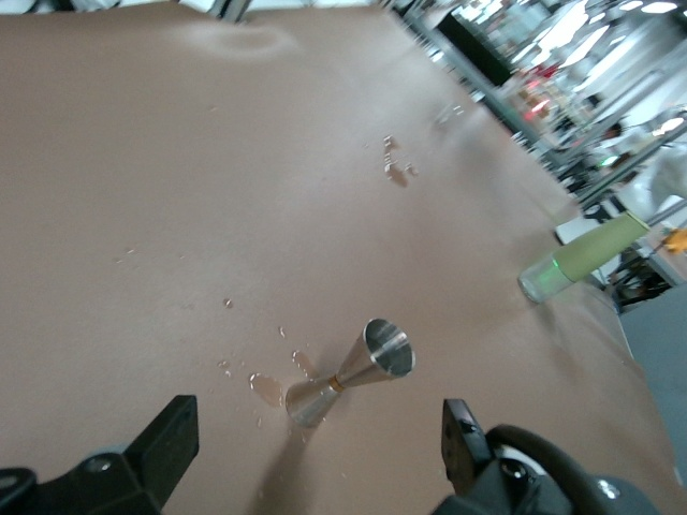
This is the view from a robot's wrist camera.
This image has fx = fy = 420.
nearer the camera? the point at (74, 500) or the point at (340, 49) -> The point at (74, 500)
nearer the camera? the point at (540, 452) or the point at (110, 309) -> The point at (540, 452)
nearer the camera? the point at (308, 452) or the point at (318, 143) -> The point at (308, 452)
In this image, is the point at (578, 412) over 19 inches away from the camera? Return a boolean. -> True
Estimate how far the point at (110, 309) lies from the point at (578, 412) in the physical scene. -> ~27.9 inches
